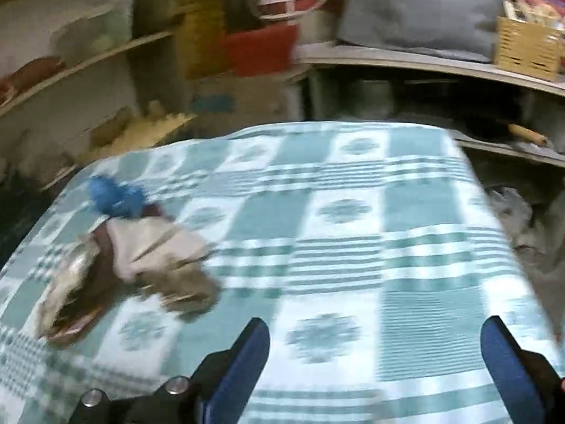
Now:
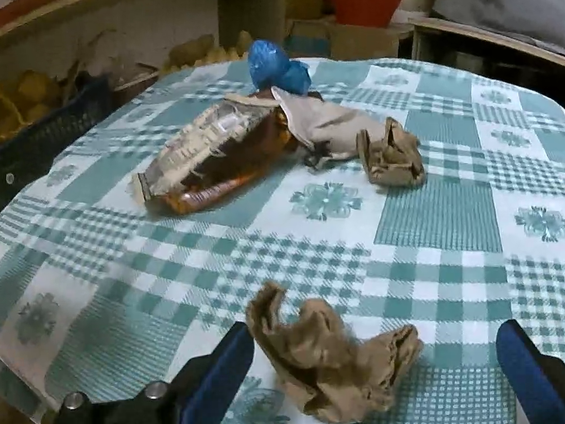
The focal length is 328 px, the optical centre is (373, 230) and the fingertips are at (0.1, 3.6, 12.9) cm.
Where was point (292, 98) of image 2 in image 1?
[126, 225]
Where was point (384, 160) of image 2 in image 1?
[171, 292]
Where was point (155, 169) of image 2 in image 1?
[43, 308]
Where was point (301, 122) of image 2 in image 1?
[122, 258]
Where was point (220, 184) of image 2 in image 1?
[81, 319]
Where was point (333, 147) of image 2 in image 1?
[146, 278]
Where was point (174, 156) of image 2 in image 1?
[50, 299]
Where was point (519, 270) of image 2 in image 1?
[264, 403]
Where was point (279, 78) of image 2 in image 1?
[112, 210]
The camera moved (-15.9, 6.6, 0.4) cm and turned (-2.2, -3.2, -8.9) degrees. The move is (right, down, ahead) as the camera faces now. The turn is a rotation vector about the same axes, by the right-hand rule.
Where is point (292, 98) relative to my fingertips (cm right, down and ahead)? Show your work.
In image 1: (126, 225)
Lens distortion: too large to triangulate
Depth by eye: about 27.0 cm
Right of the camera: about -7.3 cm
Down from the camera: about -11.8 cm
Offset = (right, down, depth) - fingertips = (-7.3, -11.8, 27.0) - (0.1, 3.6, 12.9) = (-7.4, -15.4, 14.1) cm
Would closing now pinch that exact spot? no
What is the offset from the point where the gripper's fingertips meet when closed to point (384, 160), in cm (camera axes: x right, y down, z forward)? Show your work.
In image 1: (171, 292)
Lens distortion: too large to triangulate
Depth by eye: about 22.7 cm
Right of the camera = (x - centre x) * depth / focal length = (384 - 373) * 22.7 / 328 = 0.8 cm
Down from the camera = (y - centre y) * depth / focal length = (160 - 230) * 22.7 / 328 = -4.8 cm
Offset = (right, down, depth) - fingertips = (0.8, -4.8, 22.7) - (0.1, 3.6, 12.9) = (0.7, -8.4, 9.8) cm
Would closing now pinch that exact spot? no
